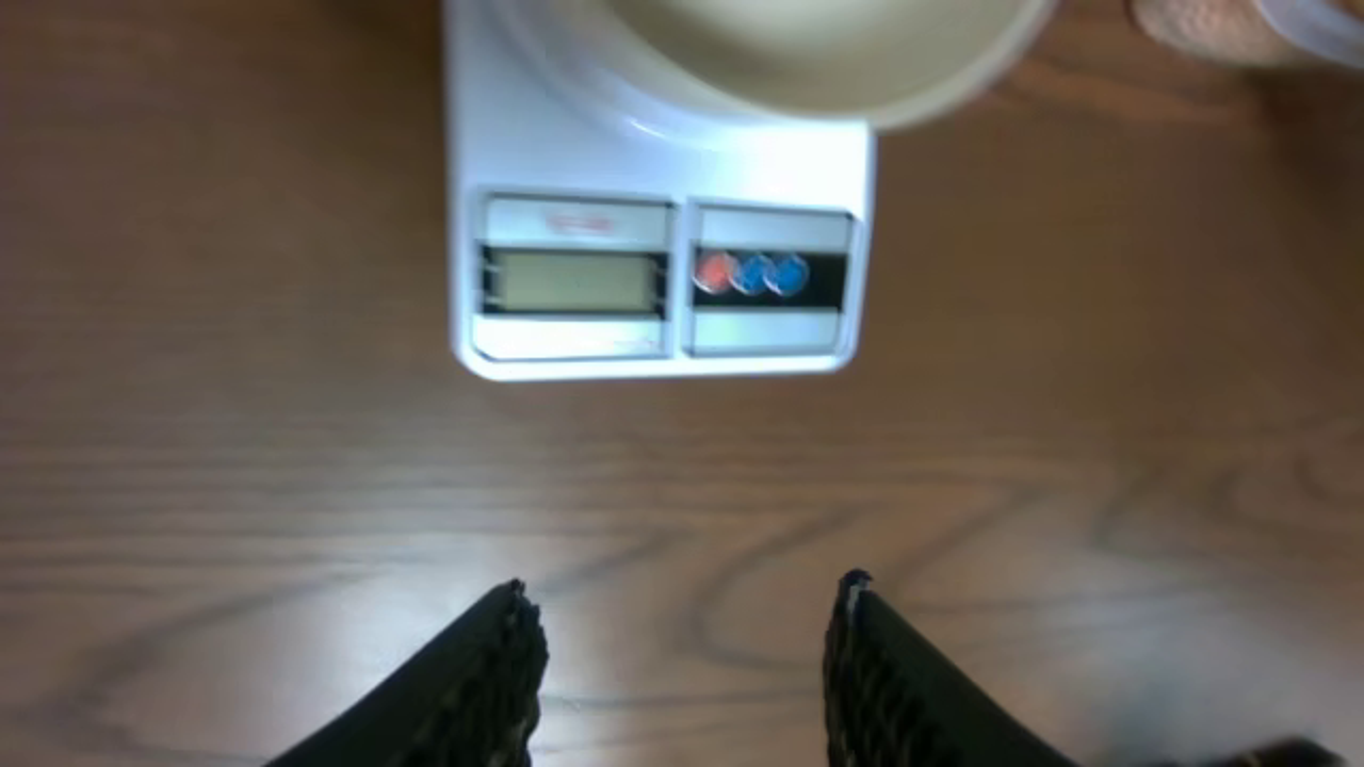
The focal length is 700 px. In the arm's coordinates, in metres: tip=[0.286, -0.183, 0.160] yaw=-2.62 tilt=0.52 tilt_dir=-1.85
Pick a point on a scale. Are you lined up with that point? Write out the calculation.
Scale: pixel (661, 224)
Going straight down, the gripper lands at: (507, 433)
Gap right in the image ≈ 0.050 m
Gap up in the image ≈ 0.074 m
Image right, in the arm's axes = (cos(yaw), sin(yaw)) = (cos(-2.62), sin(-2.62)) = (-0.867, -0.498)
Image up, in the arm's axes = (-sin(yaw), cos(yaw)) = (0.498, -0.867)
Move = gap right * image right + gap up * image up = 0.050 * (-0.867, -0.498) + 0.074 * (0.498, -0.867) = (-0.006, -0.089) m
New position = tip + move = (0.286, -0.183) + (-0.006, -0.089) = (0.280, -0.272) m
Length of the move = sqrt((-0.006)^2 + (-0.089)^2) = 0.089 m
Lined up (within 0.02 m)? 0.089 >= 0.02, so no
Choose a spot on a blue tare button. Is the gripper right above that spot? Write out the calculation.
Blue tare button: pixel (789, 273)
Going straight down, the gripper lands at: (507, 433)
Gap right in the image ≈ 0.102 m
Gap up in the image ≈ 0.059 m
Image right, in the arm's axes = (cos(yaw), sin(yaw)) = (cos(-2.62), sin(-2.62)) = (-0.867, -0.498)
Image up, in the arm's axes = (-sin(yaw), cos(yaw)) = (0.498, -0.867)
Move = gap right * image right + gap up * image up = 0.102 * (-0.867, -0.498) + 0.059 * (0.498, -0.867) = (-0.059, -0.102) m
New position = tip + move = (0.286, -0.183) + (-0.059, -0.102) = (0.227, -0.285) m
Length of the move = sqrt((-0.059)^2 + (-0.102)^2) = 0.118 m
Lined up (within 0.02 m)? 0.118 >= 0.02, so no
